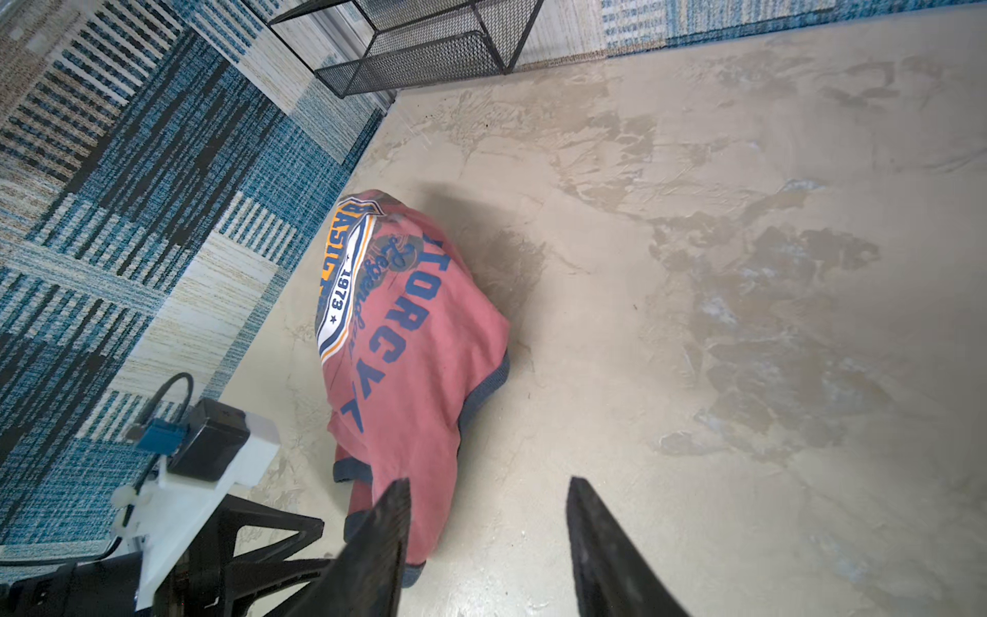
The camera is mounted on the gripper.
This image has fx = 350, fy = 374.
Is the target, the cloth at pixel [409, 328], left or right of where the fingers are?
Answer: Left.
The cloth at pixel [409, 328] is how far from the camera?
Answer: 250 mm.
